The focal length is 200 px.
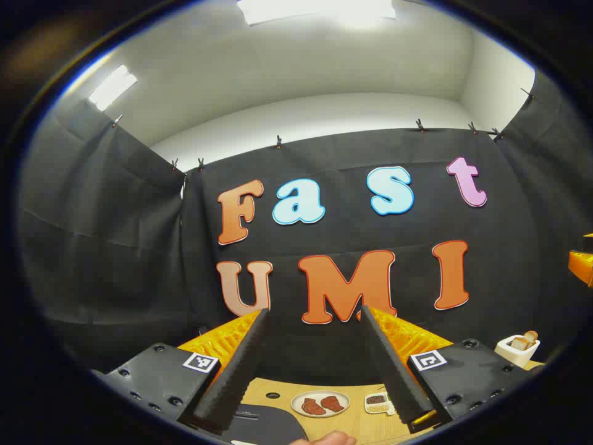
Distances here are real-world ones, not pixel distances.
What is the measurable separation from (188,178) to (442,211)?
1.531m

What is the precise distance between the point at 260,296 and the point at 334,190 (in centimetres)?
61.0

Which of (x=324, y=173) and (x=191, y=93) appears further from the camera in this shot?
(x=191, y=93)

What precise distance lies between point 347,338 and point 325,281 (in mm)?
282

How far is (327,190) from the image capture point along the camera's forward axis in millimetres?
830

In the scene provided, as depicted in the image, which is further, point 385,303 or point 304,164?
point 304,164

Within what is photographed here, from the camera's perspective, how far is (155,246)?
0.860 meters

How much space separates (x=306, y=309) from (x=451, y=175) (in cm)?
90.4

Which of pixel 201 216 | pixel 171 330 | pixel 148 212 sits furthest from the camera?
pixel 201 216

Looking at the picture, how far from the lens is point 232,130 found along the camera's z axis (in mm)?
1498

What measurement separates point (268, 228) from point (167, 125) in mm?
2085

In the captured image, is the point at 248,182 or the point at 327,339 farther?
the point at 248,182

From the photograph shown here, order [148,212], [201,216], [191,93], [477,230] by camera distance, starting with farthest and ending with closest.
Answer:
[191,93], [201,216], [148,212], [477,230]

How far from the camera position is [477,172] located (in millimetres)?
612

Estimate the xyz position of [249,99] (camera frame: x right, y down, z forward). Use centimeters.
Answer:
(-51.8, -144.7, 165.5)

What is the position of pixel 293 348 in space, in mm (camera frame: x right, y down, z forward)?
(-27, 604, 677)

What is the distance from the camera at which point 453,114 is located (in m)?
1.448

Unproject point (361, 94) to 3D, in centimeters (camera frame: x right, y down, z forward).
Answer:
(65.3, -156.0, 161.8)

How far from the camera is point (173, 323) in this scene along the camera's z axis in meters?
0.760

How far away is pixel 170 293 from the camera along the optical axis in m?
0.845

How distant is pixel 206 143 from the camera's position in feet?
4.924

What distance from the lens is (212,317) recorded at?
922 mm

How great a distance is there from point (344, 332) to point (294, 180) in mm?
777
